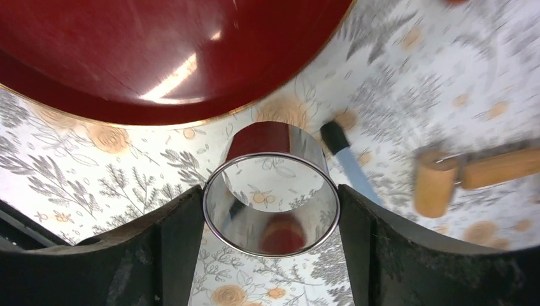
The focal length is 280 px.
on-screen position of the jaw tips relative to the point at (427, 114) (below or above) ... below
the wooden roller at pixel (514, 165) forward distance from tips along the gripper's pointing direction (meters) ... 0.074
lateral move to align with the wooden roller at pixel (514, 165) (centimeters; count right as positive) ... 22.6
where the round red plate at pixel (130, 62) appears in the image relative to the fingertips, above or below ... above
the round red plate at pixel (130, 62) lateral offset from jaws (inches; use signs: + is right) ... -4.1
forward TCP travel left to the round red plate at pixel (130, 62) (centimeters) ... 9.9
